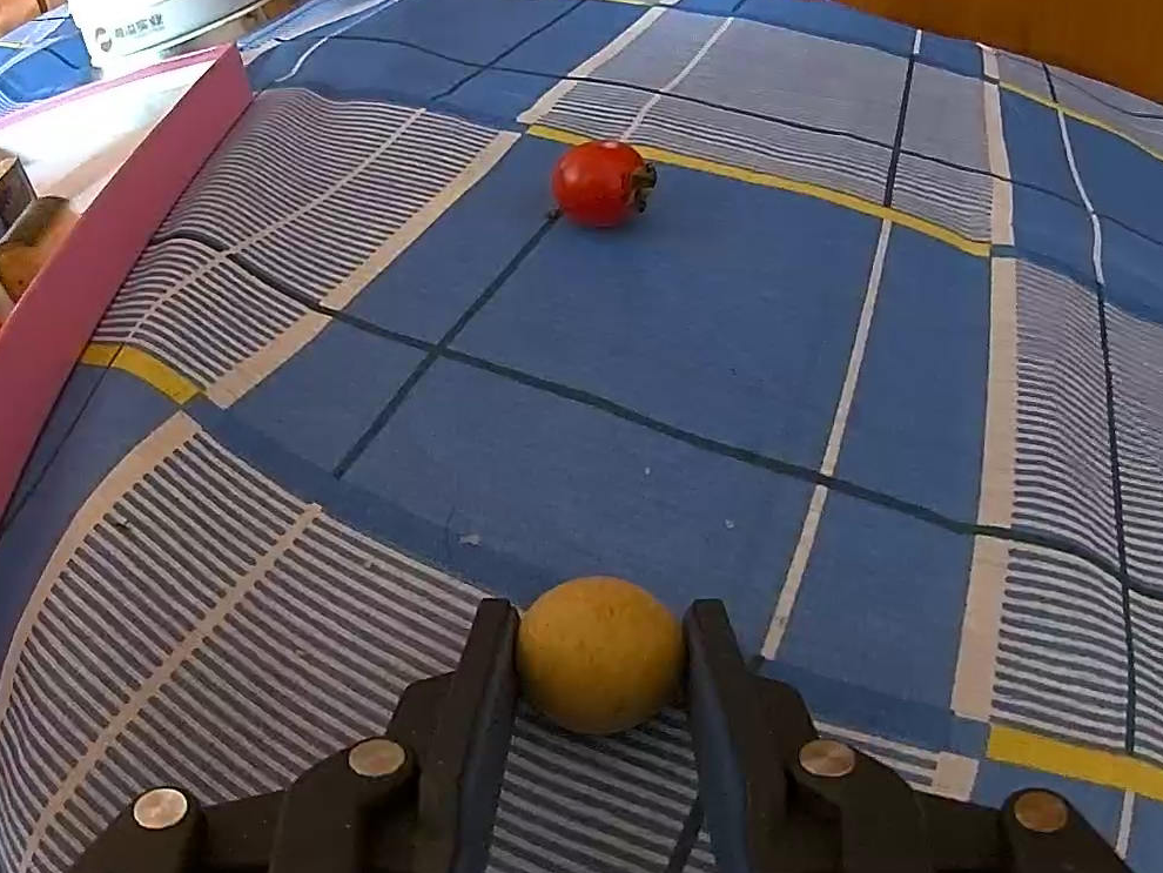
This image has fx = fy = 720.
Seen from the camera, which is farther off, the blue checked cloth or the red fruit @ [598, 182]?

the red fruit

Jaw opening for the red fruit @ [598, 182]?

2.9 cm

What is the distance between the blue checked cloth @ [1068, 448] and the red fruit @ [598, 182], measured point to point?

14.4 cm

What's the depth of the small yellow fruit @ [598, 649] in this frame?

10.6 cm

